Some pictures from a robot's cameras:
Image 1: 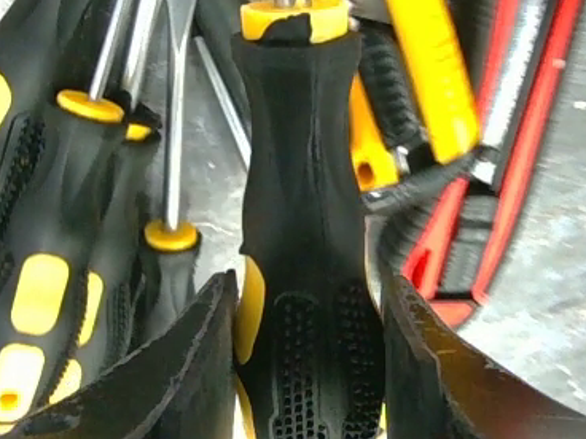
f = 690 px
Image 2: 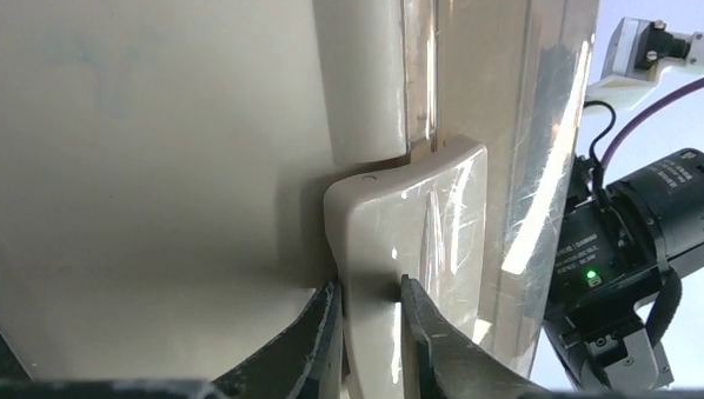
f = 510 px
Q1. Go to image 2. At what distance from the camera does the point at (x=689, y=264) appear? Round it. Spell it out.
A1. thirty centimetres

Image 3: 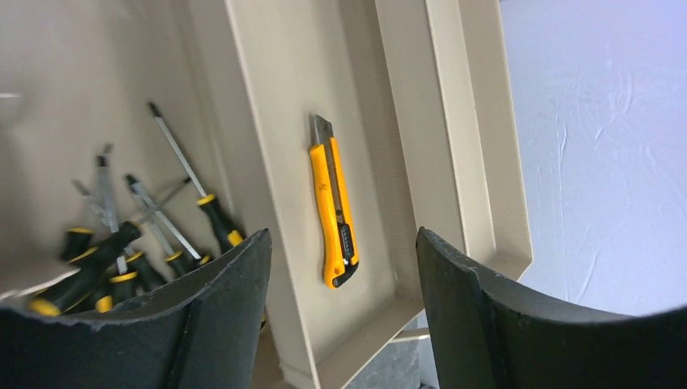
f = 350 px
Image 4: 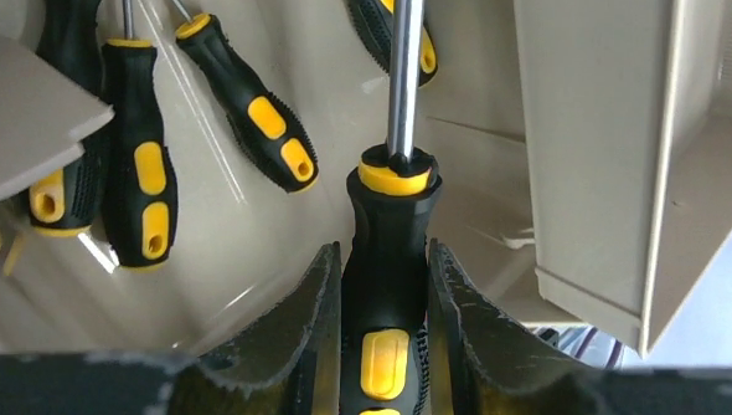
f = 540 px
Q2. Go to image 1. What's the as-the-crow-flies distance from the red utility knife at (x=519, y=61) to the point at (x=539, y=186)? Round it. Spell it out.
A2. six centimetres

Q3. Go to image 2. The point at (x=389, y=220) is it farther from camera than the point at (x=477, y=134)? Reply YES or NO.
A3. NO

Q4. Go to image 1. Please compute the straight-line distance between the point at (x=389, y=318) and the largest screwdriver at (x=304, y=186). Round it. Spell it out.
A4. three centimetres

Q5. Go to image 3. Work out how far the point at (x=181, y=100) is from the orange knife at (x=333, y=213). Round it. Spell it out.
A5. nineteen centimetres

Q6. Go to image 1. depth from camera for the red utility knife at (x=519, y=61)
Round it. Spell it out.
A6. eighteen centimetres

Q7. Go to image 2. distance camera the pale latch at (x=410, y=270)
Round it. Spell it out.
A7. fourteen centimetres

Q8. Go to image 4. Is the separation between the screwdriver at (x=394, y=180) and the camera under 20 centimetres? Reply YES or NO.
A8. YES

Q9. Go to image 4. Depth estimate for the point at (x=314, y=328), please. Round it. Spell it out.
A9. nine centimetres

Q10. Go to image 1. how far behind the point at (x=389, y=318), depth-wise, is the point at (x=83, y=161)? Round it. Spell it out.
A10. three centimetres

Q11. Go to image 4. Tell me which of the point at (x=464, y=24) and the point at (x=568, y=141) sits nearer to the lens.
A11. the point at (x=568, y=141)

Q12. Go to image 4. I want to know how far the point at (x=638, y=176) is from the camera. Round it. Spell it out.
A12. fourteen centimetres

